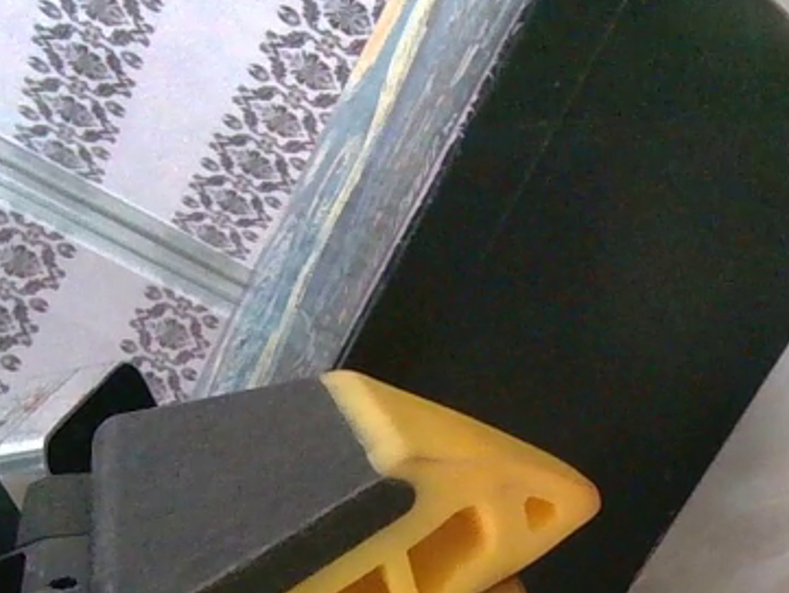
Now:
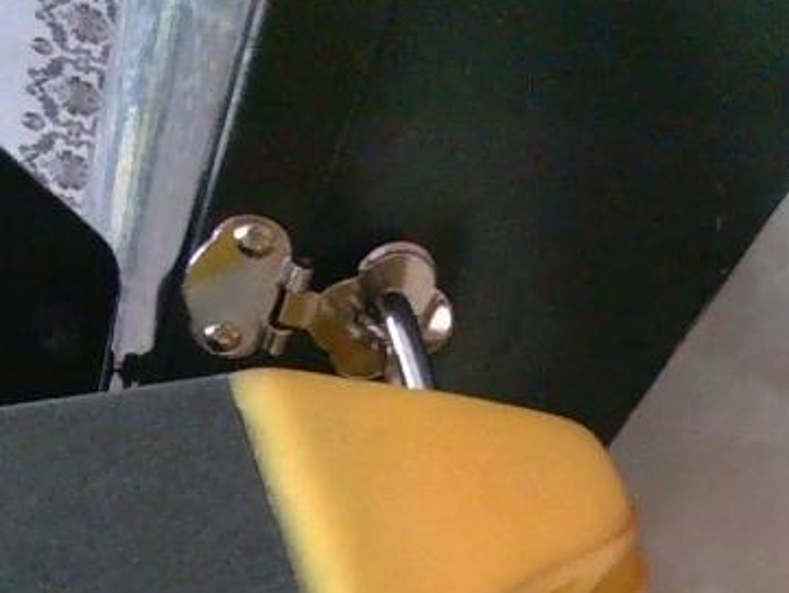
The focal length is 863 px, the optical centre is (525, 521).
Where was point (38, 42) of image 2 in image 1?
[125, 343]
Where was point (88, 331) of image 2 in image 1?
hidden
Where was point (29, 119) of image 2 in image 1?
hidden
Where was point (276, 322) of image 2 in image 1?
hidden
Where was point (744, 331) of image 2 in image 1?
out of view
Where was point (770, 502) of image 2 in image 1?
out of view
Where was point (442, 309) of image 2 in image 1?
hidden
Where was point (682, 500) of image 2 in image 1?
out of view
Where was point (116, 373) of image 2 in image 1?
hidden
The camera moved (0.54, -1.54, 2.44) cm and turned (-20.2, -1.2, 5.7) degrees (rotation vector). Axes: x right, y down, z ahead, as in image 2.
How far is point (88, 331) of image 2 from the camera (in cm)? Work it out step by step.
In image 1: hidden, so can't triangulate
Estimated depth ≈ 14.8 cm
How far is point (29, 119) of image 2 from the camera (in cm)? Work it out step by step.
In image 1: hidden, so can't triangulate
Estimated depth ≈ 65.7 cm
